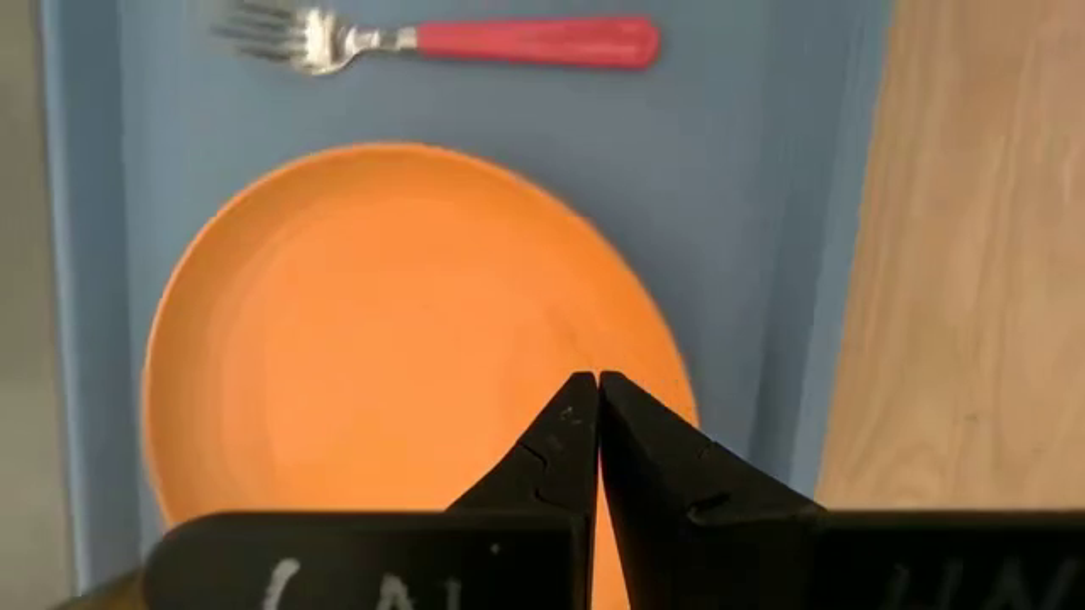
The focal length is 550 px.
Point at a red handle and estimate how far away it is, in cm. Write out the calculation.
Position in the image: (604, 41)
Edges: (419, 42), (658, 42)
Size in pixels = 658 − 419 = 239 px
Actual size ≈ 9.7 cm
Depth = focal length × actual size / size in pixels = 550 × 9.7 / 239 = 22.3 cm
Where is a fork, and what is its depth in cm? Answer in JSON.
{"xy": [299, 36], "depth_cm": 24.4}
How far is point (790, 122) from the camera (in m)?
0.204
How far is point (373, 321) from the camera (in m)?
0.249
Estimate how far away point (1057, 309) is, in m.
0.193
